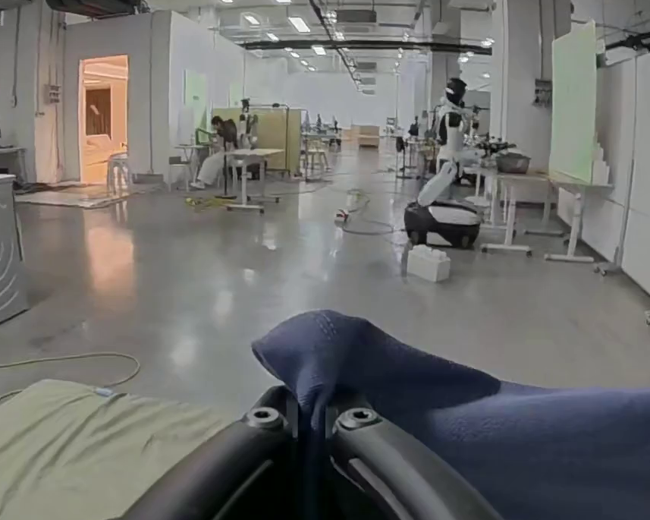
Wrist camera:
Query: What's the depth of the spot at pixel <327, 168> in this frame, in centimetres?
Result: 723.4
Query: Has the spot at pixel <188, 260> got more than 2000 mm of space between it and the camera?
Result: Yes.
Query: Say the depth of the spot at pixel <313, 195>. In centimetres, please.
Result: 636.8
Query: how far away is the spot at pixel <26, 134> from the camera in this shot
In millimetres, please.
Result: 6119
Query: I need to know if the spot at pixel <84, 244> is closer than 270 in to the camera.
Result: Yes.
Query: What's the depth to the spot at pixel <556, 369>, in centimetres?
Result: 191.5
